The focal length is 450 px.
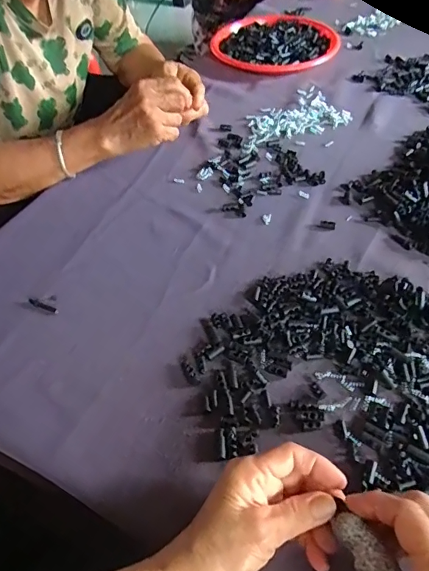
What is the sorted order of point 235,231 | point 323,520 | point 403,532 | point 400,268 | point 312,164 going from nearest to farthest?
point 403,532 → point 323,520 → point 400,268 → point 235,231 → point 312,164

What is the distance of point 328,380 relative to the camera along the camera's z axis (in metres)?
0.401

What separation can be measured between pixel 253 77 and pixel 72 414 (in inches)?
25.70

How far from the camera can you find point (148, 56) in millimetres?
865

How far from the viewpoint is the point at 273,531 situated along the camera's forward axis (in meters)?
0.274

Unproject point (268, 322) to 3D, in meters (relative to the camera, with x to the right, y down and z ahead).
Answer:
(0.053, 0.036, 0.439)

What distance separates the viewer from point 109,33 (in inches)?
31.56

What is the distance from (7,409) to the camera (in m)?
0.390

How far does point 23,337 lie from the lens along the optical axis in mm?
438

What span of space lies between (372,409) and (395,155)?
39.3cm

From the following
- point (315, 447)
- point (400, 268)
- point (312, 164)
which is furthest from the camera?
point (312, 164)

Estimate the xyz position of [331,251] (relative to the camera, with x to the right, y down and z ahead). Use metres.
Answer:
(0.132, -0.039, 0.508)

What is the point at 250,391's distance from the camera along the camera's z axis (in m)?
0.395

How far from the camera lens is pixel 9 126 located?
0.715 meters

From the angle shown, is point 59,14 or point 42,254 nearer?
point 42,254

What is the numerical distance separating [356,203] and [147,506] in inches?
16.28

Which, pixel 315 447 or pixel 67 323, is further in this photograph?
pixel 67 323

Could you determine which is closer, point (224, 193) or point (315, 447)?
point (315, 447)

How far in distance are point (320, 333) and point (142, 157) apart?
376 millimetres

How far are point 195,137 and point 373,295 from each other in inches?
14.51

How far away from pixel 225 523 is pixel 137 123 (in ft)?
1.542

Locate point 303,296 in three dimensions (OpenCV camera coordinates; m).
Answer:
(0.091, 0.011, 0.459)

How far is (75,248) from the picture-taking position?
0.526 m
